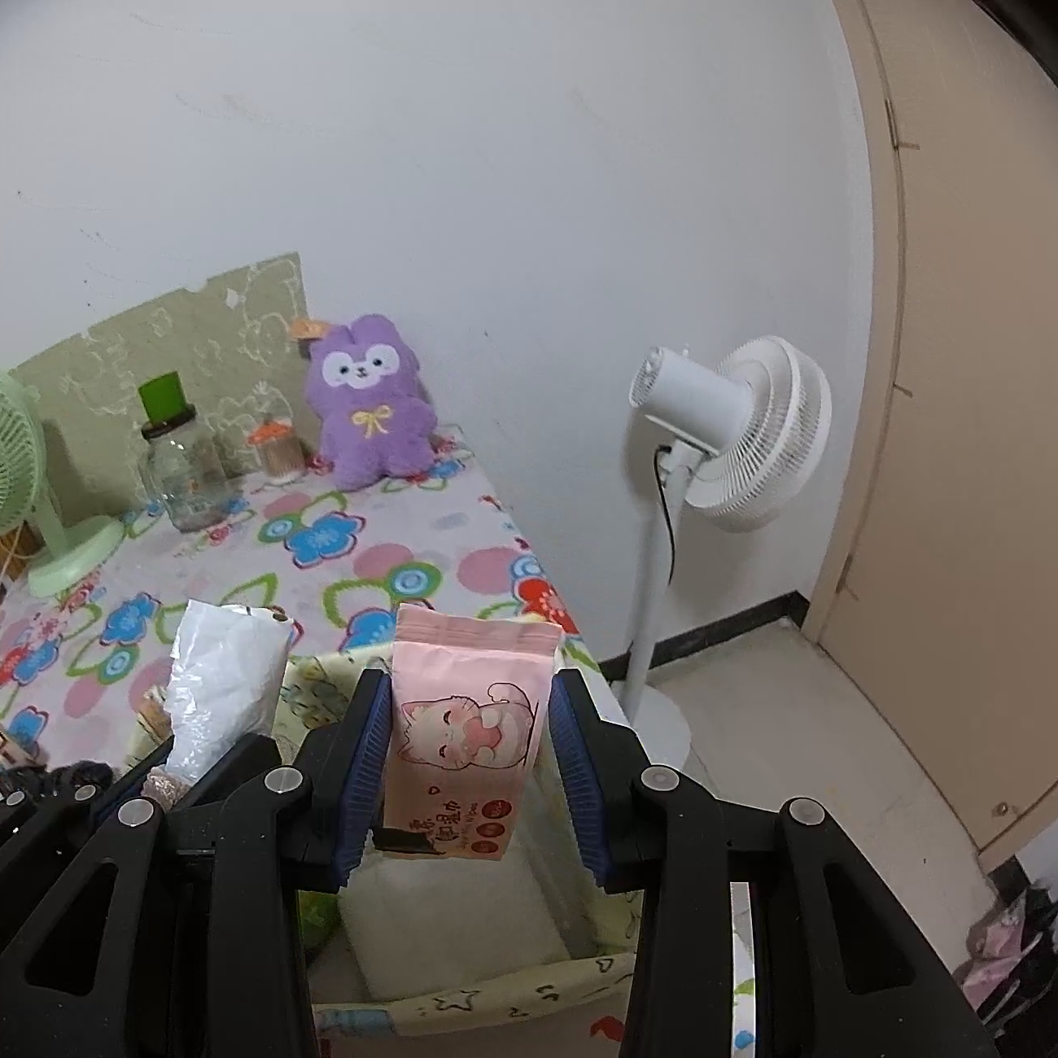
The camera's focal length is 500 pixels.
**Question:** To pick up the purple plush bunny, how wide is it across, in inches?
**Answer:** 4.8

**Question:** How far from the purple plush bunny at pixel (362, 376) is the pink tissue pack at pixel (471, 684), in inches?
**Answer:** 19.5

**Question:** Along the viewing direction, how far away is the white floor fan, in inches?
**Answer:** 22.0

